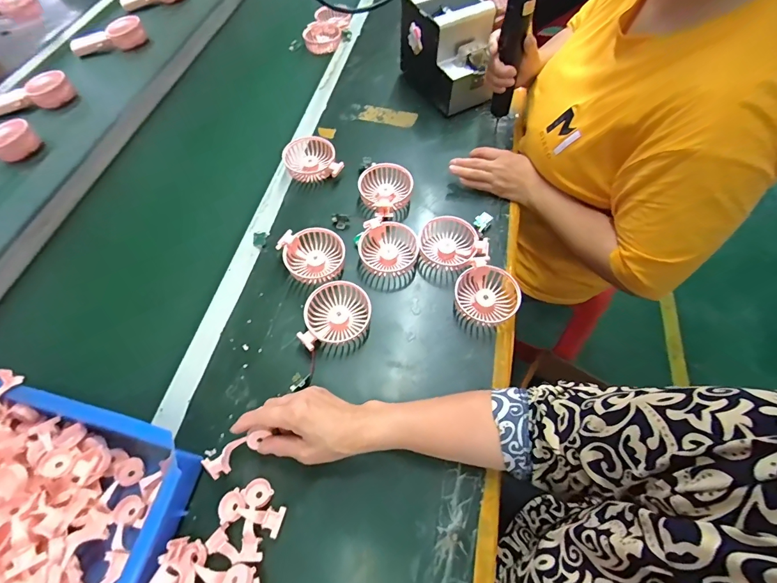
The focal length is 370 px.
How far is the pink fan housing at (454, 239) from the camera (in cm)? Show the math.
Endpoints: (419, 244), (488, 244)
Physical size ≈ 10.7 cm
Size in pixels = 488 − 419 = 69 px
Depth = focal length × physical size / size in pixels = 370 × 10.7 / 69 = 57.4 cm
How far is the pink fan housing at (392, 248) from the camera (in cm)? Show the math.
Endpoints: (357, 248), (419, 248)
Physical size ≈ 9.5 cm
Size in pixels = 419 − 357 = 62 px
Depth = focal length × physical size / size in pixels = 370 × 9.5 / 62 = 56.7 cm
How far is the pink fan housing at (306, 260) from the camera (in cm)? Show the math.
Endpoints: (275, 247), (345, 247)
Physical size ≈ 10.7 cm
Size in pixels = 345 − 275 = 70 px
Depth = focal length × physical size / size in pixels = 370 × 10.7 / 70 = 56.6 cm
